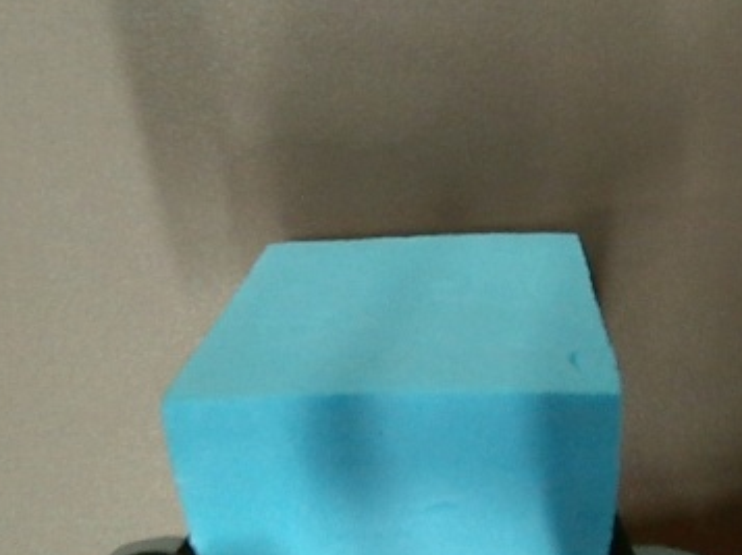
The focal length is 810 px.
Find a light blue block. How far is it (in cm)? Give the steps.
Pixel: (393, 414)
Opposite edges: (175, 472), (616, 472)
Apparent size = 616 − 175 = 441 px
True size ≈ 6.0 cm
Distance = focal length × true size ÷ apparent size = 810 × 6.0 ÷ 441 = 11.0 cm
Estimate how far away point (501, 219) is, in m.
0.170
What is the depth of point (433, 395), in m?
0.104
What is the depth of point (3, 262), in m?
0.166
